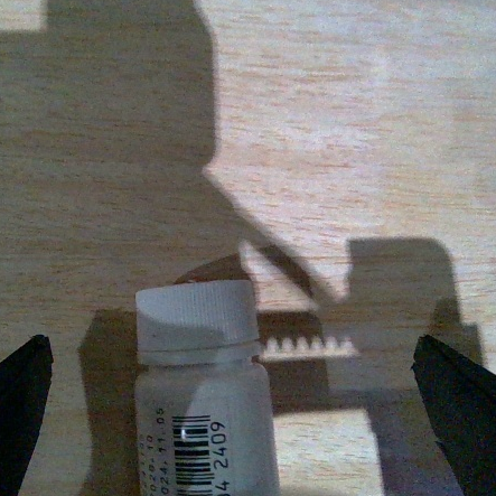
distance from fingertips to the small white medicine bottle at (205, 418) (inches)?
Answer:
About 0.8 inches straight-line.
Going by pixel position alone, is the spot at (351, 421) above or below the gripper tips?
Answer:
The spot at (351, 421) appears below the gripper tips in the shot.
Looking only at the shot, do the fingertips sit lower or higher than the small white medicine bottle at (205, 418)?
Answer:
In the shot, the fingertips appear higher than the small white medicine bottle at (205, 418).
